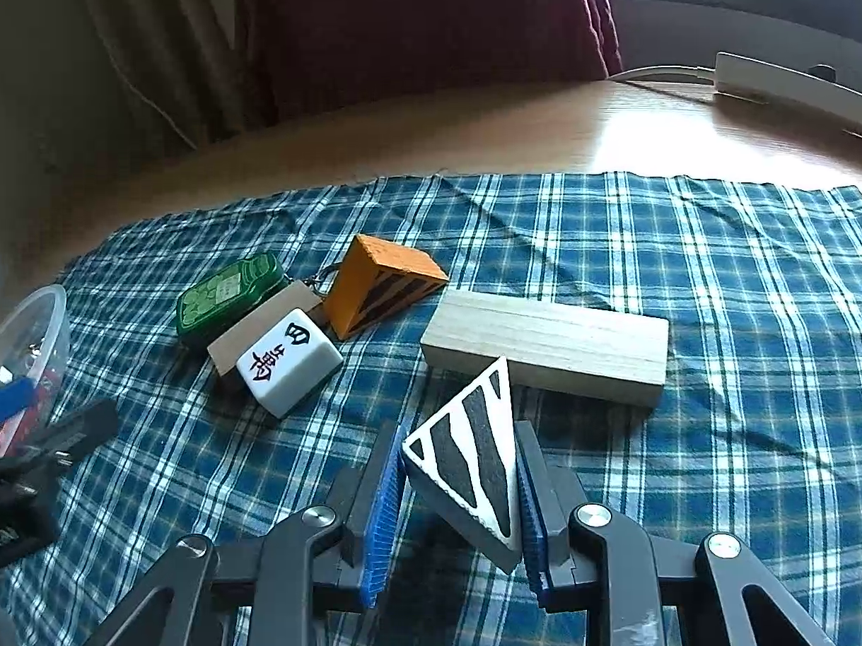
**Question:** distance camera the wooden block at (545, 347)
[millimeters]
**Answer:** roughly 151 millimeters

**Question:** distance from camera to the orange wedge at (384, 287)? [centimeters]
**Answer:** roughly 18.9 centimeters

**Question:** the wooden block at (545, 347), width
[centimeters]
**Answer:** roughly 3.3 centimeters

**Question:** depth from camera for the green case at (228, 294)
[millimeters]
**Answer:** roughly 200 millimeters

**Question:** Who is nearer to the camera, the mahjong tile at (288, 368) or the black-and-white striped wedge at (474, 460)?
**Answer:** the black-and-white striped wedge

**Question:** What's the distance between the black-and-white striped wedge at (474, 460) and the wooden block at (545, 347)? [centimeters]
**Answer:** roughly 6.2 centimeters

